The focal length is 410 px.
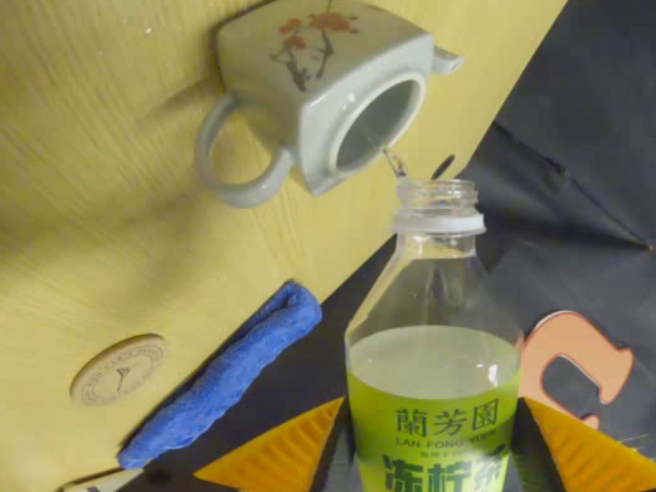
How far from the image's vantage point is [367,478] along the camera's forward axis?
0.446 ft

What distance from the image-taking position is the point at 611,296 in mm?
770

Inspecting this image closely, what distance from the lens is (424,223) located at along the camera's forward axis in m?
0.126

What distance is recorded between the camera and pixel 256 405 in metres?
0.586

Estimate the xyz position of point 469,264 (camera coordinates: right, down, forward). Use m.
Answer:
(0.047, 0.007, 0.128)

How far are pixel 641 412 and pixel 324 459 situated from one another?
99.7 cm

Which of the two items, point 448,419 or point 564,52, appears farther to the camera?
point 564,52

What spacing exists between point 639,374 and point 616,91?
79.1cm

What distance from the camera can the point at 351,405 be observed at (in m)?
0.136

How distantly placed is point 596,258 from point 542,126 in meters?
0.401

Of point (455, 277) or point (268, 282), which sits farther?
point (268, 282)

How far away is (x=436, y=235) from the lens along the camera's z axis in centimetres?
12.7

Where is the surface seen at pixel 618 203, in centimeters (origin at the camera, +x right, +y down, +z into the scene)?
(73.4, -12.2, 82.8)

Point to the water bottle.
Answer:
(433, 394)

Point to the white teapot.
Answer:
(319,92)

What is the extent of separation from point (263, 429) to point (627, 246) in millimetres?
966

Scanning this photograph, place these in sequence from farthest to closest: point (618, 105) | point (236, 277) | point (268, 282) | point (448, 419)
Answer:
point (618, 105)
point (268, 282)
point (236, 277)
point (448, 419)

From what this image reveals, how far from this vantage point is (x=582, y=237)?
0.822 meters

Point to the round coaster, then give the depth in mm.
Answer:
[118, 370], 290 mm

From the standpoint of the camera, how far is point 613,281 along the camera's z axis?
785mm

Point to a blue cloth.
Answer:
(224, 374)
